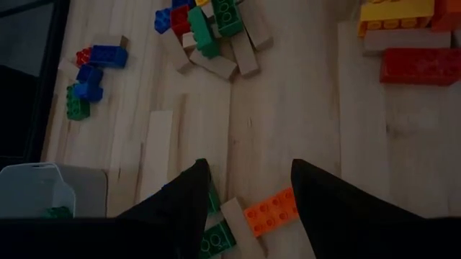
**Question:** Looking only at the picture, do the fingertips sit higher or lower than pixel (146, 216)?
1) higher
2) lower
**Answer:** 1) higher

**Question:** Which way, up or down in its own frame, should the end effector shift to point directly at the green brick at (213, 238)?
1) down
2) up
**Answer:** 1) down

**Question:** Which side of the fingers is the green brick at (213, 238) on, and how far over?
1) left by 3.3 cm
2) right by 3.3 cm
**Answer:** 1) left by 3.3 cm

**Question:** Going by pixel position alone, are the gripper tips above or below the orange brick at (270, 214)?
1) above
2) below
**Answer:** 1) above

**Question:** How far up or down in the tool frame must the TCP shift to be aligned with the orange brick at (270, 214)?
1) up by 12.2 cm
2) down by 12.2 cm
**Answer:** 2) down by 12.2 cm

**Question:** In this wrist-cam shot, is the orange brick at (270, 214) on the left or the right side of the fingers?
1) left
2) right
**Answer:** 2) right

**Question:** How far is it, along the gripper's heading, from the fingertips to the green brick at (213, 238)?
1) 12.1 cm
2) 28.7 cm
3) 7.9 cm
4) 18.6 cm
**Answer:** 1) 12.1 cm

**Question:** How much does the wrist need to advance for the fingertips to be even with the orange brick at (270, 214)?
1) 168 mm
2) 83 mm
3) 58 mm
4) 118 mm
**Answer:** 4) 118 mm

